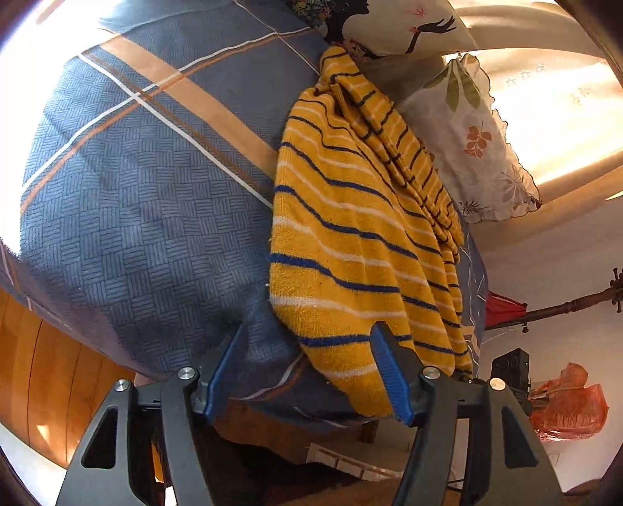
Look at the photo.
1. What's the z-distance of point (483, 278) from the camera?
approximately 63.1 cm
2. Find the depth of point (438, 183).
approximately 36.3 cm
3. From this vantage point, how far off is point (136, 313)?
approximately 8.7 cm
4. Depth estimate for point (118, 243), please.
approximately 8.3 cm
5. Please identify which of point (438, 201) and point (340, 192) is nearest the camera.
point (340, 192)
6. how far point (438, 183) from point (469, 317)
approximately 31.4 cm
